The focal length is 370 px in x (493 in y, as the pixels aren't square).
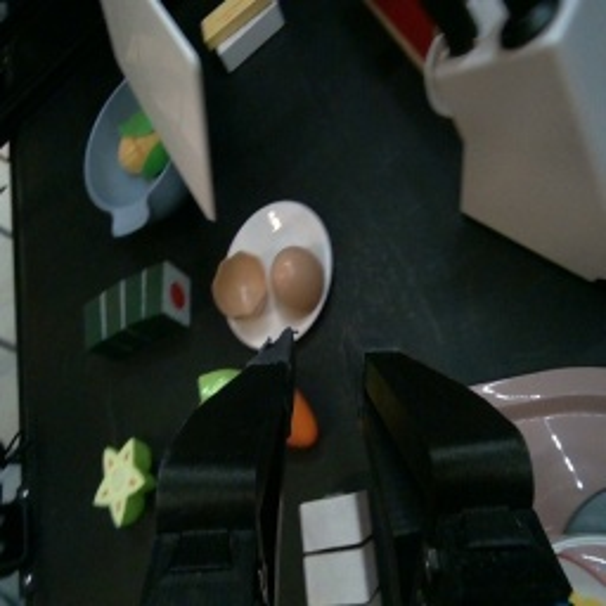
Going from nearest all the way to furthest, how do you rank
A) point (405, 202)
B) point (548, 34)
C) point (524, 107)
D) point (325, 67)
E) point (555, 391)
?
point (548, 34) < point (524, 107) < point (555, 391) < point (405, 202) < point (325, 67)

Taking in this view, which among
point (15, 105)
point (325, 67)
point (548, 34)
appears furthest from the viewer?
point (15, 105)

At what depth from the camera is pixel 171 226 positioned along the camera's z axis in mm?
381

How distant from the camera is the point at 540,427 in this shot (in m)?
0.221

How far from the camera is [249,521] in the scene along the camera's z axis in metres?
0.071

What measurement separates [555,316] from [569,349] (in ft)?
0.057

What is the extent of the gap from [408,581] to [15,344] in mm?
490

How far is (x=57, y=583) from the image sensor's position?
327mm

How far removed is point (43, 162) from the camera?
1.658 feet

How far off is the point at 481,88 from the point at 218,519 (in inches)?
7.38

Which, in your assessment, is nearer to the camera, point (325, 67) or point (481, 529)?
point (481, 529)

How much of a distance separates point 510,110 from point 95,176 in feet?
1.266

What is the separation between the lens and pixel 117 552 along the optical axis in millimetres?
312

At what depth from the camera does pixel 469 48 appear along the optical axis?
0.583ft

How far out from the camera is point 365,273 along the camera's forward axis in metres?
0.289

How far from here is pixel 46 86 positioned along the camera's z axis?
1.811ft

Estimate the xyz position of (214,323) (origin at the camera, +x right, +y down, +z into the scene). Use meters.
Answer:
(-0.081, 0.015, 0.330)

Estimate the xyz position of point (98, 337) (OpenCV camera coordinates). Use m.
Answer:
(-0.191, 0.025, 0.340)

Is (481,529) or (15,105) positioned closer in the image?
(481,529)

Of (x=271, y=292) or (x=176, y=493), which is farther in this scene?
(x=271, y=292)

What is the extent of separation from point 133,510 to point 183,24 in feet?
1.404

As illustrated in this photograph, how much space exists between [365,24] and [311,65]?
59mm

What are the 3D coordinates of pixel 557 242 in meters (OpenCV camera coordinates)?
(0.152, -0.026, 0.223)
